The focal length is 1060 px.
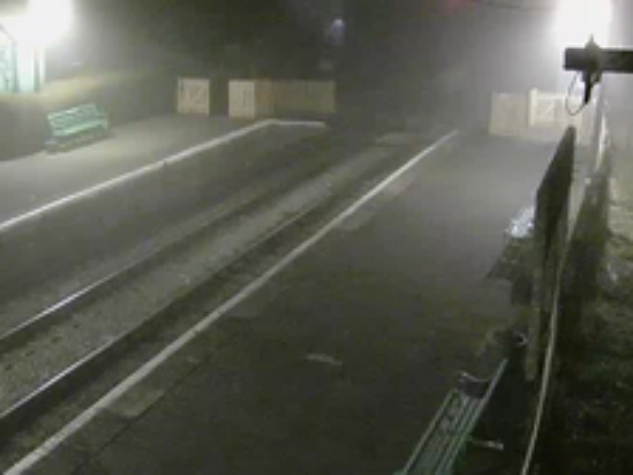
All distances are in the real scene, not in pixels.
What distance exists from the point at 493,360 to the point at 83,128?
1732 centimetres

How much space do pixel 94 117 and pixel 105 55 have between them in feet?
56.7

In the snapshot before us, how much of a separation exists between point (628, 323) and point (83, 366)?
8452mm

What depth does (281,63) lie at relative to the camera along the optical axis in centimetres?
4826

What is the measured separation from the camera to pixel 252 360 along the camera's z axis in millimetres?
13245

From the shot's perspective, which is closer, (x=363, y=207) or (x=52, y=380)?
(x=52, y=380)

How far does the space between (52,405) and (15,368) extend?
53.8 inches

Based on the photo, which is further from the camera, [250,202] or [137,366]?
[250,202]

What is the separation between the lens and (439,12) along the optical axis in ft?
156

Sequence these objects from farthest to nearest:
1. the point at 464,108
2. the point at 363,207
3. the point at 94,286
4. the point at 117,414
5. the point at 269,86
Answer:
1. the point at 464,108
2. the point at 269,86
3. the point at 363,207
4. the point at 94,286
5. the point at 117,414

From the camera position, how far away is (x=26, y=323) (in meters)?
14.4

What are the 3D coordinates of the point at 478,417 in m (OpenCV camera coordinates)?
(1.47, 1.68, 10.38)

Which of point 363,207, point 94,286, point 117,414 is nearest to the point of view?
point 117,414

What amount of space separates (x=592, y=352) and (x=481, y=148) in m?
16.4

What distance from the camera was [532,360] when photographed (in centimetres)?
1272

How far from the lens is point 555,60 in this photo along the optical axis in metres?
40.8

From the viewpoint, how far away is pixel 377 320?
15165mm

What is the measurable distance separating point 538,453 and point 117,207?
1342cm

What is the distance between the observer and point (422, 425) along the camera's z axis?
1176 cm

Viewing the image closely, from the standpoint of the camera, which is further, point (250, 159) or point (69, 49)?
point (69, 49)

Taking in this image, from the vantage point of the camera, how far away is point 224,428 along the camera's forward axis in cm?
1125

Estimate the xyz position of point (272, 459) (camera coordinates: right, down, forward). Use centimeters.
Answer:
(-45, 221, 1063)

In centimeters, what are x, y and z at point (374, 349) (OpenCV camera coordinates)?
(70, 144, 1401)
